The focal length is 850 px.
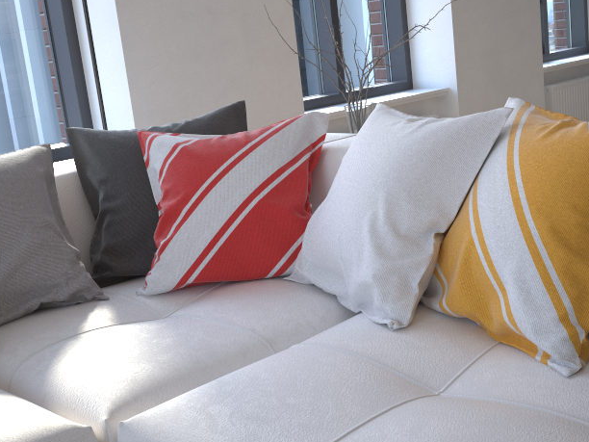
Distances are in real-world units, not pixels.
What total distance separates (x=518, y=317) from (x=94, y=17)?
8.89 feet

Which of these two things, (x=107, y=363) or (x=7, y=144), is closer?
(x=107, y=363)

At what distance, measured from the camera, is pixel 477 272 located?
1.61 metres

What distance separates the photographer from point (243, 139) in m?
2.25

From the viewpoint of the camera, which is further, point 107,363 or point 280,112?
point 280,112

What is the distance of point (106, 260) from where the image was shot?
2.32 meters

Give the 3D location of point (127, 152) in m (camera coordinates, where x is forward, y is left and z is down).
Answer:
(2.39, 0.47, -0.19)

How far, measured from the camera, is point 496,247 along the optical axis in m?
1.56

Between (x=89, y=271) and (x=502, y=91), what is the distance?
12.4 feet

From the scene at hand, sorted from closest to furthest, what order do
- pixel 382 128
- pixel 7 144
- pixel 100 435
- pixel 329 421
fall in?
pixel 329 421, pixel 100 435, pixel 382 128, pixel 7 144

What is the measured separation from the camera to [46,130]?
387cm

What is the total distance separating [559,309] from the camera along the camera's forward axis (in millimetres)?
1444

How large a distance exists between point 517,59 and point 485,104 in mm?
466

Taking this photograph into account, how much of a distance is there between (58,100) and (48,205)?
5.94ft

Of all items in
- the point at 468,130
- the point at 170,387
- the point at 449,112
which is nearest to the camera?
the point at 170,387

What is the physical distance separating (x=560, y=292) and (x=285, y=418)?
20.3 inches

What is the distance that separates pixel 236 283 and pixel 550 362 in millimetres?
928

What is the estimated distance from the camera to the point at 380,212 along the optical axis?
1.78 meters

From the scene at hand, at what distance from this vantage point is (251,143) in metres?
2.23

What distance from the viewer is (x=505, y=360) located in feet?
4.96

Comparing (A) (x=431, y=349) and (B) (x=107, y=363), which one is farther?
(B) (x=107, y=363)

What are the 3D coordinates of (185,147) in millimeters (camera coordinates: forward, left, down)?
(2249, 286, -192)

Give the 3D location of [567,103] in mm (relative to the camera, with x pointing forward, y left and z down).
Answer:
(6168, -1984, -853)
